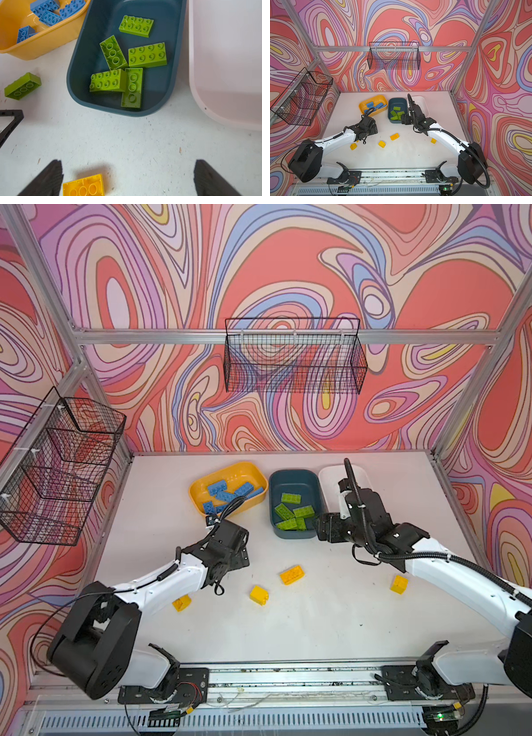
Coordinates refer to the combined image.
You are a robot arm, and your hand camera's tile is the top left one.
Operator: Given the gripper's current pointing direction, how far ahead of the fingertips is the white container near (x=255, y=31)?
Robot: 19.3 cm in the pointing direction.
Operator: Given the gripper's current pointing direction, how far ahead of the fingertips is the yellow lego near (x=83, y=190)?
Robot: 8.1 cm in the pointing direction.
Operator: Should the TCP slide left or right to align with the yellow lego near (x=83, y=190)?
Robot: Left, as far as I can tell.
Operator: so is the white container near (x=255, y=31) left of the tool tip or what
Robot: No
